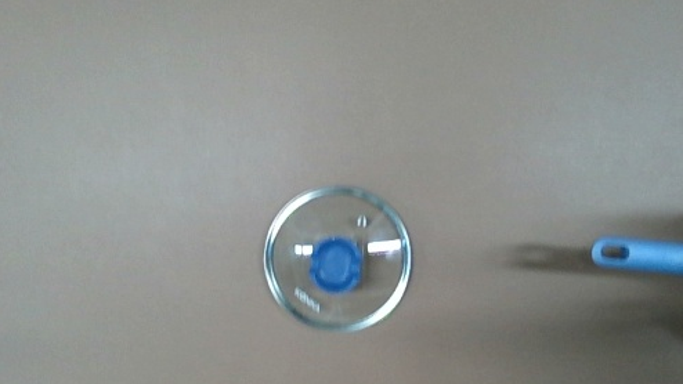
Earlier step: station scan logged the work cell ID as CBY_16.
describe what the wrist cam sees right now A round clear glass lid with a metal rim and a blue knob sits on a plain brownish-grey surface. A blue handle with a hole near its end comes in from the right edge, casting a shadow. The image is a bit blurry.
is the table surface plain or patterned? plain, no pattern
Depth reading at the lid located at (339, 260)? 58.1 cm
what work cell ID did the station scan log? The station scan logged work cell ID CBY_16.
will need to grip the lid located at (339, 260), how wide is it 17.4 cm
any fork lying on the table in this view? No, there's no fork in view.
